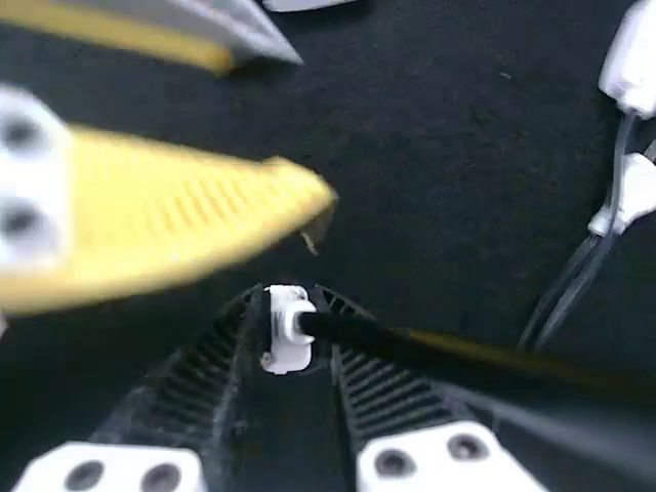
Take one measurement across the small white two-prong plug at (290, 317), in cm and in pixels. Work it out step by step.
Real size ≈ 2.3 cm
Opposite edges: (285, 373), (293, 285)
Size in the image = √((293 − 285)² + (373 − 285)²) = 88 px
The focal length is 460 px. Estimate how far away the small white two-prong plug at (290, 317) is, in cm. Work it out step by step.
Distance = focal length × real size / size in the image = 460 × 2.3 / 88 = 12.0 cm
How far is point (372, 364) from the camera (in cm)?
9.9
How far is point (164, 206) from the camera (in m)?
0.068
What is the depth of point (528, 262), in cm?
20.2
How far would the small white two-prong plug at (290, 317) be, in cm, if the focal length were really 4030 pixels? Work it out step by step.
Distance = focal length × real size / size in the image = 4030 × 2.3 / 88 = 105.3 cm
